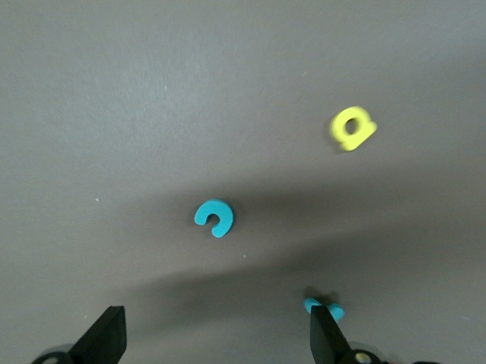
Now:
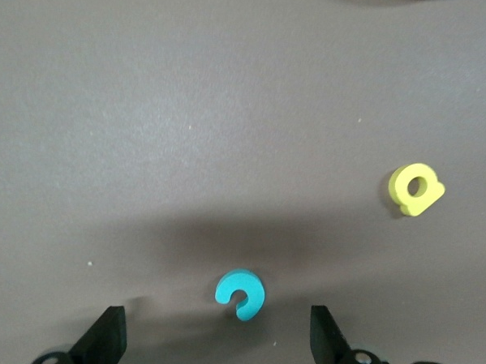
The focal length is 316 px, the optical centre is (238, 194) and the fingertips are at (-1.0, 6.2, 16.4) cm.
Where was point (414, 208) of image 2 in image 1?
[351, 144]
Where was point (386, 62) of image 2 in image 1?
[325, 21]
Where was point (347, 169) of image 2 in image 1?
[296, 115]
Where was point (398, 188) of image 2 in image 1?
[337, 129]
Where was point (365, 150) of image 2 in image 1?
[310, 98]
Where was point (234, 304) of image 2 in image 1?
[210, 226]
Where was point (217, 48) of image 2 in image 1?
[183, 19]
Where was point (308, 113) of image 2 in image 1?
[261, 70]
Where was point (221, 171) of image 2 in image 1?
[194, 121]
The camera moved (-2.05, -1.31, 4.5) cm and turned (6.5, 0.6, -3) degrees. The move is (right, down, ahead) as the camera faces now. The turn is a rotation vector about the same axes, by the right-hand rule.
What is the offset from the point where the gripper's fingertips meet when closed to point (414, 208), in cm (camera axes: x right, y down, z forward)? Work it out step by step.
Match in image 1: (351, 144)
Lens distortion: small
With the camera's turn undone = (351, 144) rotated by (-6.5, -0.6, 3) degrees = (348, 186)
Disparity in x = 348 - 414 = -66 px
Pixels from centre = 348 - 238 = 110 px
Depth = (focal length * move right - pixels from centre * move ahead) / disparity = (316 * (-2.05) - 110 * 4.5) / (-66) = (-647.8 - 495) / (-66) = -1142.8 / (-66) = 17.3 cm
Right of the camera = (x - centre x) * depth / focal length = (414 - 238) * 17.3 / 316 = 9.6 cm
Down from the camera = (y - centre y) * depth / focal length = (208 - 194) * 17.3 / 316 = 0.8 cm
Offset = (right, down, depth) - fingertips = (9.6, 0.8, 17.3) - (-1.0, 6.2, 16.4) = (10.6, -5.4, 0.9) cm
Between the fingers? no
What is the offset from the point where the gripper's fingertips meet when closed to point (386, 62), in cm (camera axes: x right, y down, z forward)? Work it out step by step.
Match in image 1: (325, 21)
Lens distortion: small
With the camera's turn undone = (325, 21) rotated by (-6.5, -0.6, 3) degrees = (325, 70)
Disparity in x = 325 - 386 = -61 px
Pixels from centre = 325 - 238 = 87 px
Depth = (focal length * move right - pixels from centre * move ahead) / disparity = (316 * (-2.05) - 87 * 4.5) / (-61) = (-647.8 - 391.5) / (-61) = -1039.3 / (-61) = 17.0 cm
Right of the camera ~ 8.1 cm
Down from the camera ~ -7.2 cm
Offset = (right, down, depth) - fingertips = (8.1, -7.2, 17.0) - (-1.0, 6.2, 16.4) = (9.1, -13.4, 0.6) cm
Between the fingers? no
